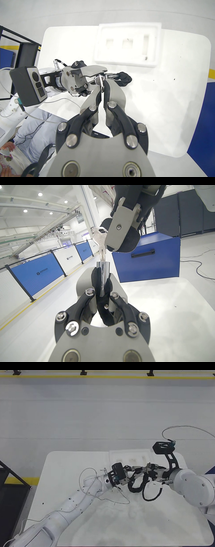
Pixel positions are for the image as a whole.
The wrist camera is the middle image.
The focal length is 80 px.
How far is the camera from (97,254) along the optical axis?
18.359 feet

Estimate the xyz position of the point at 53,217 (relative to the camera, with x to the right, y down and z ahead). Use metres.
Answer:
(-3.462, -4.070, 5.363)

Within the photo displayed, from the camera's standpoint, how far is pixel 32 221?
4.545 m

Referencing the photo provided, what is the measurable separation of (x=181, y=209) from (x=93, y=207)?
4250 mm

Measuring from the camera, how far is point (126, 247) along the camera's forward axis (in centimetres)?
11.0

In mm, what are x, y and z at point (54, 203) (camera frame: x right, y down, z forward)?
(-2784, -4144, 4336)

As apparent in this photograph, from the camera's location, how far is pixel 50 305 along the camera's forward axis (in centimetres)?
177.2

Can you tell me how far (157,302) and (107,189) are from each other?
6950 mm

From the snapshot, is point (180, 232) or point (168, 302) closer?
point (168, 302)

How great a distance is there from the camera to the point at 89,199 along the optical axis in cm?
429.7

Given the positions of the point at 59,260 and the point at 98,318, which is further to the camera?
the point at 59,260

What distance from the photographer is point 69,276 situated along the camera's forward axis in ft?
10.829

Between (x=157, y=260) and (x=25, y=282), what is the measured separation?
9.965 feet

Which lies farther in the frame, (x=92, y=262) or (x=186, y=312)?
(x=92, y=262)

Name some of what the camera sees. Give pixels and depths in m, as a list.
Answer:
- flat silver metal key (99, 236): 0.115 m

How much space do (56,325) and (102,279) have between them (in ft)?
0.228

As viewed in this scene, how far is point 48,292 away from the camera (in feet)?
8.142

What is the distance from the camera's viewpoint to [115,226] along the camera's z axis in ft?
0.299
